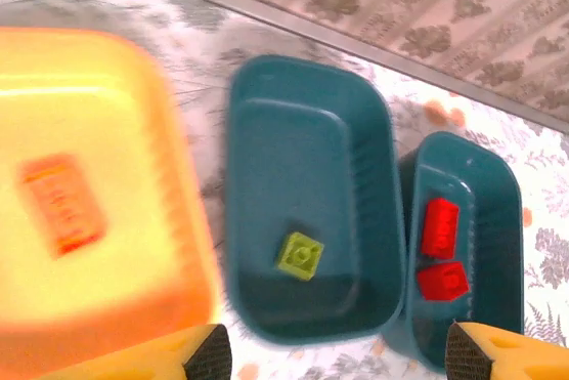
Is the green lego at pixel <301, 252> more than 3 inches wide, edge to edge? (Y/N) N.
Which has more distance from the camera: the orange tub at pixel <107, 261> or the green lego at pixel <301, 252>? That's the green lego.
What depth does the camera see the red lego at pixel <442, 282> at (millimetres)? That's 413 millimetres.
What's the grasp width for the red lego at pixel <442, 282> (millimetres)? 50 millimetres or so.
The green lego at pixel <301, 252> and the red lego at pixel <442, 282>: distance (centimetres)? Approximately 15.5 centimetres.
